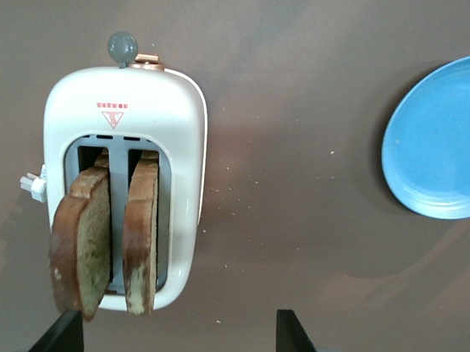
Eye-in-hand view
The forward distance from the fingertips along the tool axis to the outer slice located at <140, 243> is 0.049 m.
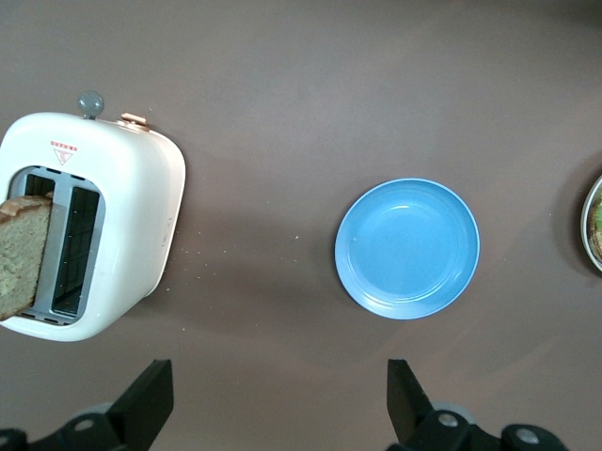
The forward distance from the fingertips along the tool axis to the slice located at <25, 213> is 0.154 m.
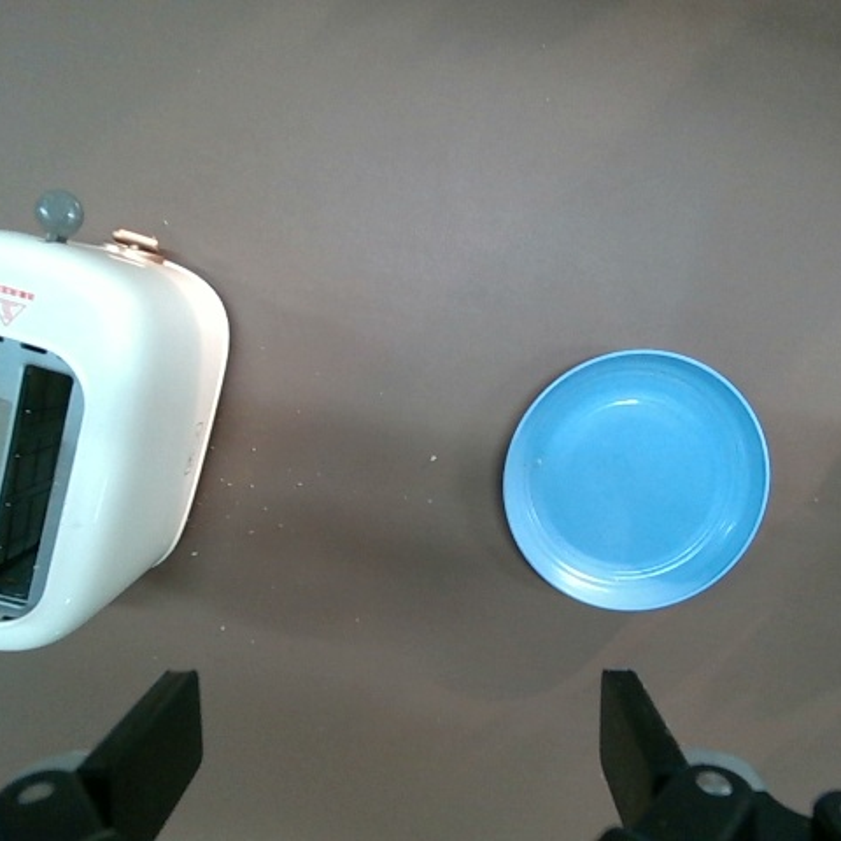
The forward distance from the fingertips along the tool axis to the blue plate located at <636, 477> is 0.361 m.
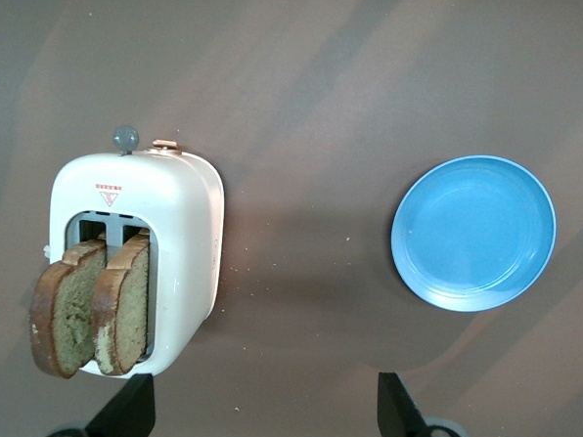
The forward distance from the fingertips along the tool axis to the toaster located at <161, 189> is 0.182 m.
